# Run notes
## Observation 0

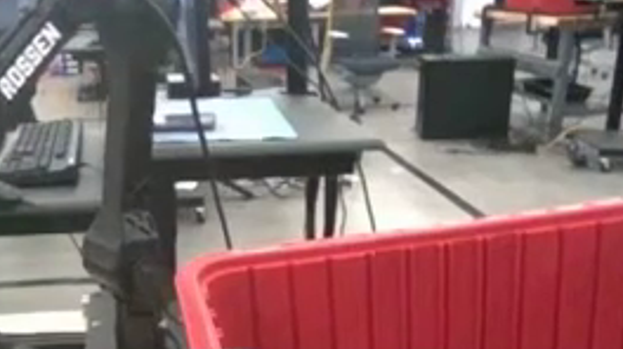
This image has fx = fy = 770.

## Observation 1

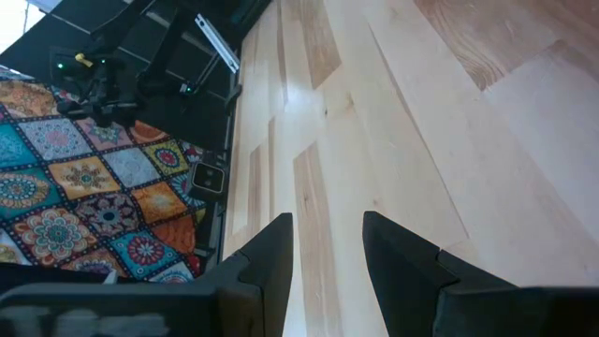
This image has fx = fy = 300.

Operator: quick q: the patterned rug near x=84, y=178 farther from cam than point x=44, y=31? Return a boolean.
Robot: False
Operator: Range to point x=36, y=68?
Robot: Around 2.11 metres
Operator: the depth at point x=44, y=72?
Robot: Around 2.13 metres
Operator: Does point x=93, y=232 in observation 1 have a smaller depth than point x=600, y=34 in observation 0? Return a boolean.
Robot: True
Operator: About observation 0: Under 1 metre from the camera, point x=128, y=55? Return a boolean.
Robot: True
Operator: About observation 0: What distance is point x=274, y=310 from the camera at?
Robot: Around 0.61 metres
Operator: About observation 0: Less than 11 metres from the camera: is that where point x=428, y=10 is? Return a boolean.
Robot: True
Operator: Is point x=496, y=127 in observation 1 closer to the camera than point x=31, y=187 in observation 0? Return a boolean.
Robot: True
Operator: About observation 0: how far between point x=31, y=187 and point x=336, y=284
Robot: Around 0.82 metres
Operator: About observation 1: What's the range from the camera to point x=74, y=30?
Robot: Around 2.53 metres
